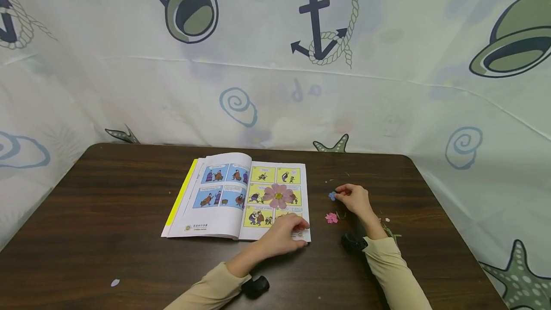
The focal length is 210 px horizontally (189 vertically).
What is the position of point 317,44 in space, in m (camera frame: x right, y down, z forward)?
(0.080, -0.275, 0.464)

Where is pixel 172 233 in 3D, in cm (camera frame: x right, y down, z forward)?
(-23.5, 18.6, 44.5)

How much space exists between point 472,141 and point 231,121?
0.63 metres

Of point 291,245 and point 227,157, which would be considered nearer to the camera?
point 291,245

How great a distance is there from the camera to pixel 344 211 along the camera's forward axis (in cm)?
54.3

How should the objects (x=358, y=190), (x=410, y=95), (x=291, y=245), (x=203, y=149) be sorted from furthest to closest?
(x=203, y=149)
(x=410, y=95)
(x=358, y=190)
(x=291, y=245)

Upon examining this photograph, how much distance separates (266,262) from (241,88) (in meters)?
0.46

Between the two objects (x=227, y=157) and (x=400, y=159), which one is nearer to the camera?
(x=227, y=157)

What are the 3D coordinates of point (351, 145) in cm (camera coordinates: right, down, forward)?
(23.4, -3.9, 69.5)

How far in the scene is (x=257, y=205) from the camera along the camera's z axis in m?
0.51

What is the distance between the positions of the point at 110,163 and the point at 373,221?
2.244ft

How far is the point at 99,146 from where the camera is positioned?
606 mm

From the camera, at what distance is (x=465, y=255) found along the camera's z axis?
500mm

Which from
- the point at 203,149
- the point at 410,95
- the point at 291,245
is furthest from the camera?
the point at 203,149

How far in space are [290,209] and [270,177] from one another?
0.374 feet

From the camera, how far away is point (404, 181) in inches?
25.11

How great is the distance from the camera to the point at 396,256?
0.40 m

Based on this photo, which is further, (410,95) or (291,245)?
(410,95)

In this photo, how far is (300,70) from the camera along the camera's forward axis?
1.658 ft

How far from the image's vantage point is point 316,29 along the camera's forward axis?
0.44m

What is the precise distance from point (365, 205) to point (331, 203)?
0.330ft

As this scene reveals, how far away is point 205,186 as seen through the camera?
0.51 m

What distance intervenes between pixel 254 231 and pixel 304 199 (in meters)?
0.15
